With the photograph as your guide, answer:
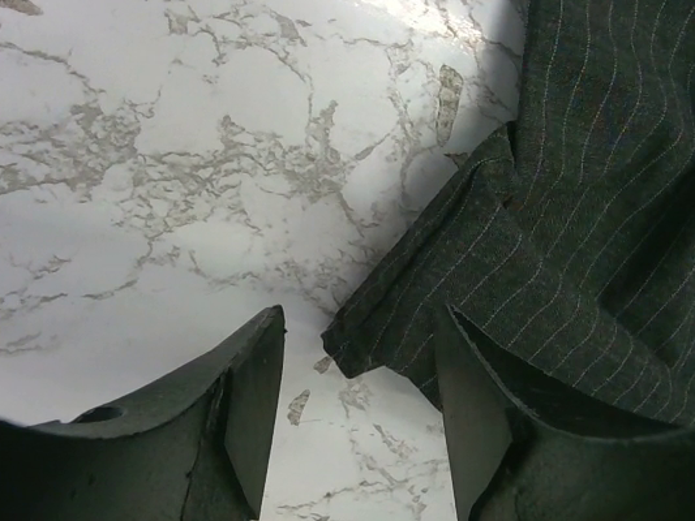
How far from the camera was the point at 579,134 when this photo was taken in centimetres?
17.4

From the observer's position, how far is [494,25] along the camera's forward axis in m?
0.172

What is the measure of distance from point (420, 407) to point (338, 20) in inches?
5.99

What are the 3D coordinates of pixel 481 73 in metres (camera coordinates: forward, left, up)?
(0.176, -0.047, 0.065)

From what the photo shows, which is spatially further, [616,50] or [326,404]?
[326,404]

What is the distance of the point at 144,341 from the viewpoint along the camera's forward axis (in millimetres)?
179

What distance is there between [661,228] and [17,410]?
0.248 metres

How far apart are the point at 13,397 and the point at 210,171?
10.2 cm

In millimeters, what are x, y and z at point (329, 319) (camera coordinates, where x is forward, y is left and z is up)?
(192, 7, -22)

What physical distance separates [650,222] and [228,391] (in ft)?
0.607

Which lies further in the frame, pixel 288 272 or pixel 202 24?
pixel 288 272

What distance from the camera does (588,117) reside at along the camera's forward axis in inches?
6.79

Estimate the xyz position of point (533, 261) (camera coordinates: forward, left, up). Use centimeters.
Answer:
(16.0, -5.9, 0.0)

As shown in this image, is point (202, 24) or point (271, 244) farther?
point (271, 244)

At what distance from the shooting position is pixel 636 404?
0.649 feet

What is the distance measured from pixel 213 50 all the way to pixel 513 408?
0.439 feet

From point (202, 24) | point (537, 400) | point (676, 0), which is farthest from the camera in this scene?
point (676, 0)

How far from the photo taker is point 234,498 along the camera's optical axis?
0.307ft

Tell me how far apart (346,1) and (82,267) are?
120 millimetres

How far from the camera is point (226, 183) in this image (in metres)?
0.168

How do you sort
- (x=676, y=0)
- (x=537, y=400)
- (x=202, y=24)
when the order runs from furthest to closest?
(x=676, y=0) > (x=202, y=24) > (x=537, y=400)

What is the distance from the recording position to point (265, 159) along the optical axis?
0.169m

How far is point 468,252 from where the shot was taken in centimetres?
15.9
